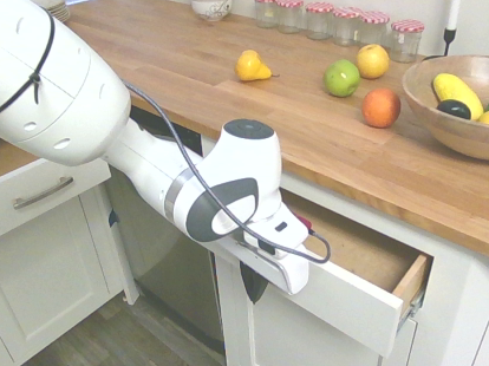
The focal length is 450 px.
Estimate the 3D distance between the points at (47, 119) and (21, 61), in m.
0.05
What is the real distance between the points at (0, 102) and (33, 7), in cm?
7.4
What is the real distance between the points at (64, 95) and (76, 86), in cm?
1.1
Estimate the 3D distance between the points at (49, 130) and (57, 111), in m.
0.02
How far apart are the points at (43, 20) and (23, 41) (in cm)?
2.7
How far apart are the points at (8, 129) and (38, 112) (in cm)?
2.9
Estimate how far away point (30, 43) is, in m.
0.32
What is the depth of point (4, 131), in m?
0.35
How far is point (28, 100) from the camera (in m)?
0.34
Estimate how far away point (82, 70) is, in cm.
35.9
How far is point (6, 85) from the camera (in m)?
0.32
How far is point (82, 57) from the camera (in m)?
0.36
